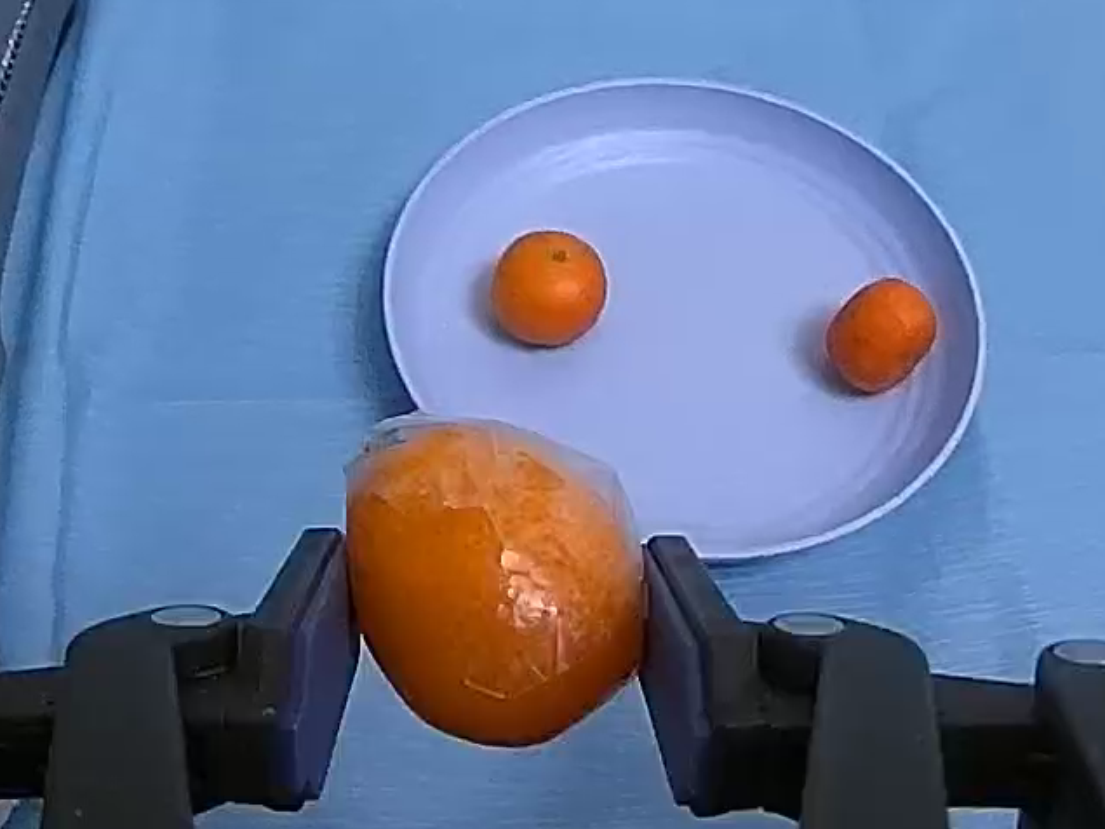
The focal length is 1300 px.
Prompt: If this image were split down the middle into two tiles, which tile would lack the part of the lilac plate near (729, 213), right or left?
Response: left

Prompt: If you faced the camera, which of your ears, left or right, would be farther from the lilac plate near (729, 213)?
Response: right

